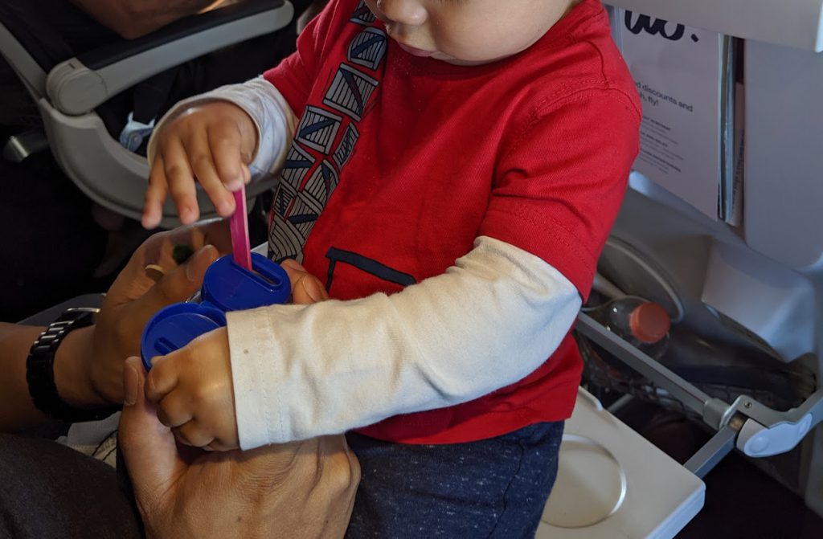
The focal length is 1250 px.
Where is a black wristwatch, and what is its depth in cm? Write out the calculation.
Location: (47, 369)
Edge pixels: (59, 419), (63, 311)
Size in the image = √((63 - 59)² + (419 - 311)²) = 108 px
Physical size ≈ 6.5 cm
Depth = focal length × physical size / size in the image = 1250 × 6.5 / 108 = 75.2 cm
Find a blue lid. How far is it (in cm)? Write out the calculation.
Location: (244, 283)
Edge pixels: (202, 285), (288, 283)
Size in the image = √((288 - 202)² + (285 - 283)²) = 86 px
Physical size ≈ 4.1 cm
Depth = focal length × physical size / size in the image = 1250 × 4.1 / 86 = 59.6 cm
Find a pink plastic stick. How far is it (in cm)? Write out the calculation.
Location: (240, 232)
Edge pixels: (239, 189), (242, 267)
Size in the image = √((242 - 239)² + (267 - 189)²) = 78 px
Physical size ≈ 3.8 cm
Depth = focal length × physical size / size in the image = 1250 × 3.8 / 78 = 60.9 cm
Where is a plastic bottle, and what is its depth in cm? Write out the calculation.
Location: (636, 323)
Edge pixels: (584, 308), (669, 338)
Size in the image = √((669 - 584)² + (338 - 308)²) = 90 px
Physical size ≈ 6.7 cm
Depth = focal length × physical size / size in the image = 1250 × 6.7 / 90 = 93.1 cm
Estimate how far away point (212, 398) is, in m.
0.534
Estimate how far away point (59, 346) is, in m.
0.754
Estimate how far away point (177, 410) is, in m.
0.538
